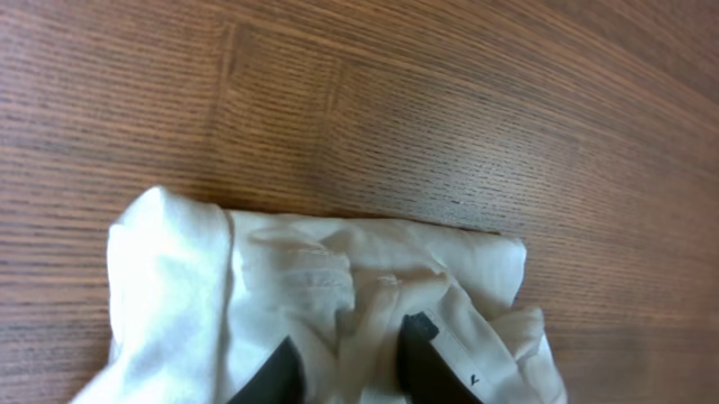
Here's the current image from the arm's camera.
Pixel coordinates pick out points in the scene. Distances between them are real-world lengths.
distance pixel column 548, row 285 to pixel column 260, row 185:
16.5 centimeters.
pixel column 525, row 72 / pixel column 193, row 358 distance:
16.9 centimeters.
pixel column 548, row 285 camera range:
20.0 centimeters.
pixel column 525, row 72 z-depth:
16.4 centimeters.
